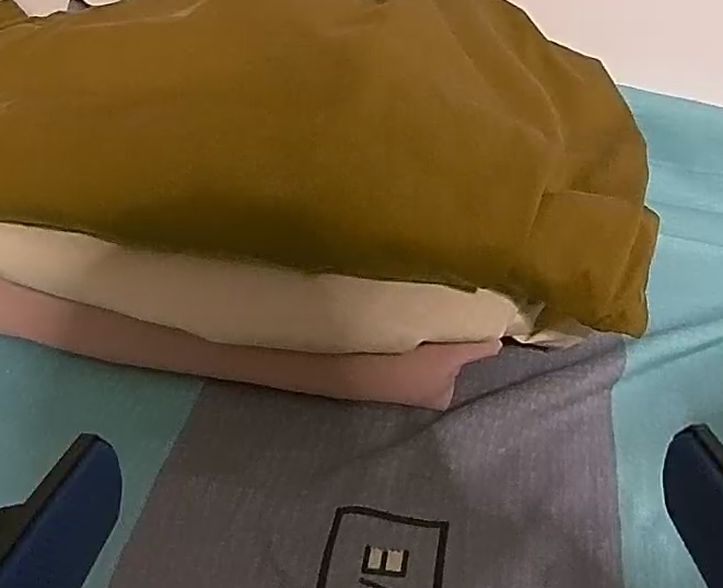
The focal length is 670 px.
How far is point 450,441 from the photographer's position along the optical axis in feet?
0.803

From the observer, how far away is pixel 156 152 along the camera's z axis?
0.746 ft

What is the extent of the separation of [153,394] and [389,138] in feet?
0.444

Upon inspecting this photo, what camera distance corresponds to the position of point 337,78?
224mm

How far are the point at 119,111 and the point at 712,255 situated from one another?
0.998 feet

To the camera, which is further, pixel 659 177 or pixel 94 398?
pixel 659 177

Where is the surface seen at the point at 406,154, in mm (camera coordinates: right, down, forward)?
(14, -45, 215)

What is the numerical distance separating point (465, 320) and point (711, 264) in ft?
0.589

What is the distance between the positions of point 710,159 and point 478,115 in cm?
26.2

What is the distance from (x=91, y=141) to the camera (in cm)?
23.5

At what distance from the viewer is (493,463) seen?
0.237 m

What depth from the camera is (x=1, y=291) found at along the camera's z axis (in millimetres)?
266

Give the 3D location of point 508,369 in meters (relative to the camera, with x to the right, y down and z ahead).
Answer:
(0.060, 0.032, 0.274)

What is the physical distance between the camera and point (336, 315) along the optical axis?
9.22 inches

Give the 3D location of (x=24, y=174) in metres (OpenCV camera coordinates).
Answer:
(-0.133, -0.045, 0.240)

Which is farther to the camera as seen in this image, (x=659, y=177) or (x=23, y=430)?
(x=659, y=177)

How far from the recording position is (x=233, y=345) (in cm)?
24.0

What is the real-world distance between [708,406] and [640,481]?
5.6 cm

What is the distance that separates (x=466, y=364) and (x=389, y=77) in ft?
0.392

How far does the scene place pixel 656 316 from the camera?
0.992 ft
